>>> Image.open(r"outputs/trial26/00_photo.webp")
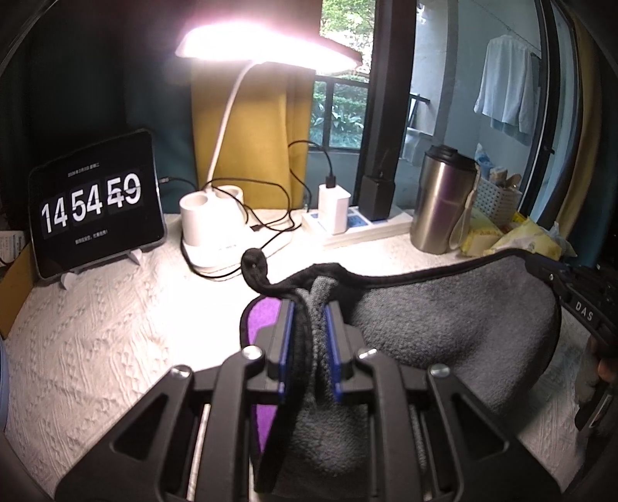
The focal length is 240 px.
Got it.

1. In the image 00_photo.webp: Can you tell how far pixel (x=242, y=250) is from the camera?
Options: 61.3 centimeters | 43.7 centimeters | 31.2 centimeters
31.2 centimeters
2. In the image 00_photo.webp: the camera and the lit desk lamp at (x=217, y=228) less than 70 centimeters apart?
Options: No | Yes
Yes
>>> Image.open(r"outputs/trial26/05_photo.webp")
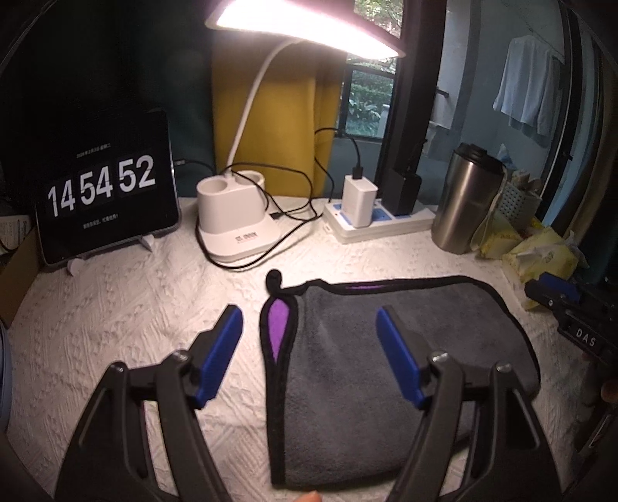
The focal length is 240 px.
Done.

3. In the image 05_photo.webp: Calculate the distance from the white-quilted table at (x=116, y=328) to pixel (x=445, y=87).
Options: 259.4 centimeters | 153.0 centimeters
259.4 centimeters
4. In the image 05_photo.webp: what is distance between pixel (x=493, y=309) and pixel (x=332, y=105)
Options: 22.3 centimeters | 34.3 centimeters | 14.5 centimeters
34.3 centimeters
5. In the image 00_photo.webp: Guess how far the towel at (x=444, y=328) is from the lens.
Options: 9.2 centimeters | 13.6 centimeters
13.6 centimeters
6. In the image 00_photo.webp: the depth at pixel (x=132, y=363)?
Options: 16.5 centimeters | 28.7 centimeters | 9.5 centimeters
16.5 centimeters
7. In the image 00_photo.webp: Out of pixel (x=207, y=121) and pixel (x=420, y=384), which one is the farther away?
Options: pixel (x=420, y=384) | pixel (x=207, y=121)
pixel (x=207, y=121)
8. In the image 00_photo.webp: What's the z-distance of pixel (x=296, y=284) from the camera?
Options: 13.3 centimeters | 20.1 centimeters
13.3 centimeters
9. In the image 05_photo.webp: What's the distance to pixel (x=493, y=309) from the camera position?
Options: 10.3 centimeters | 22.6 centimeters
22.6 centimeters
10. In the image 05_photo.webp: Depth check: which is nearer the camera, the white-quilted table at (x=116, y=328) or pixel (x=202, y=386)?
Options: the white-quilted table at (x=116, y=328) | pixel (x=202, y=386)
pixel (x=202, y=386)
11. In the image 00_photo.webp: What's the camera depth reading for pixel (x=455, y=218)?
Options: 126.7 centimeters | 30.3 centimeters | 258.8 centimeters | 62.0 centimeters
30.3 centimeters
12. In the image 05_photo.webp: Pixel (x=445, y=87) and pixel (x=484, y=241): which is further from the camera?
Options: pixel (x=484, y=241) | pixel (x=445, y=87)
pixel (x=445, y=87)
